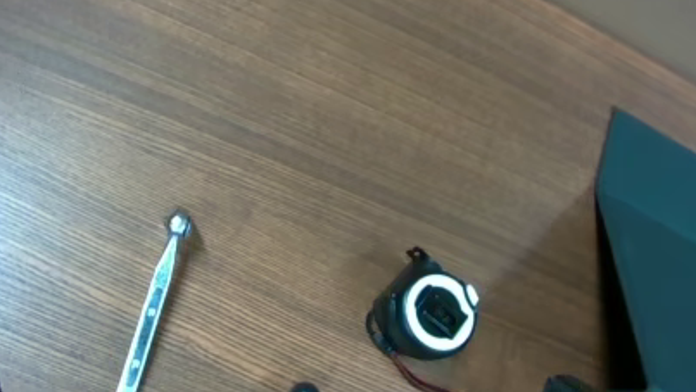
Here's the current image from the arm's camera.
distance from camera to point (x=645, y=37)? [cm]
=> 51.2
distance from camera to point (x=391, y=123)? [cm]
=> 40.9
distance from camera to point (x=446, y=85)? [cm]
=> 43.6
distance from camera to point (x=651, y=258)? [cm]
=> 42.1
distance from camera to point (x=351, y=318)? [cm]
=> 35.5
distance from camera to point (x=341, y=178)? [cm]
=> 38.2
